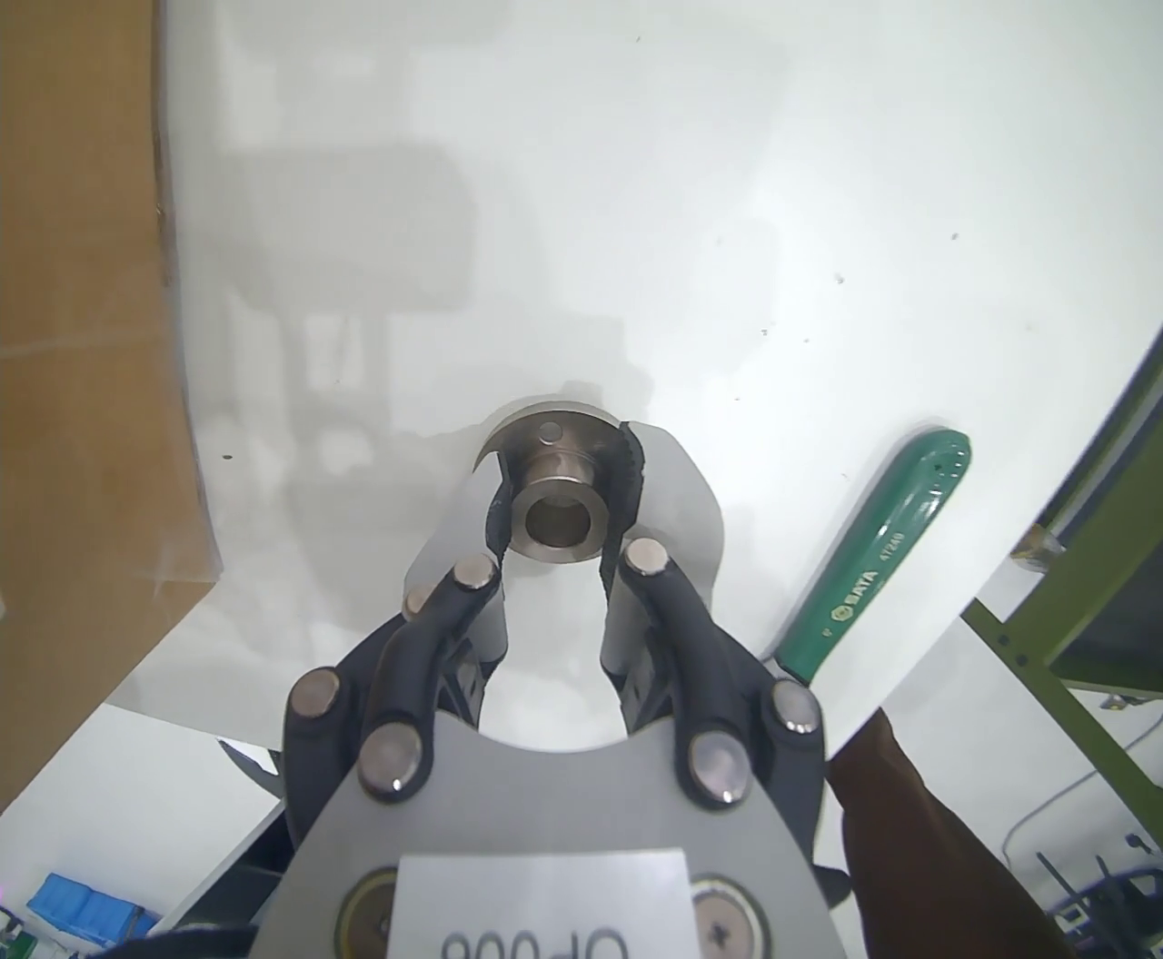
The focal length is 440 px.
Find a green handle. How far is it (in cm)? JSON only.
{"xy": [927, 470], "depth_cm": 13.0}
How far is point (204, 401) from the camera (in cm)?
14.3
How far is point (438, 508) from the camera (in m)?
0.158
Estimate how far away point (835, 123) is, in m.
0.100
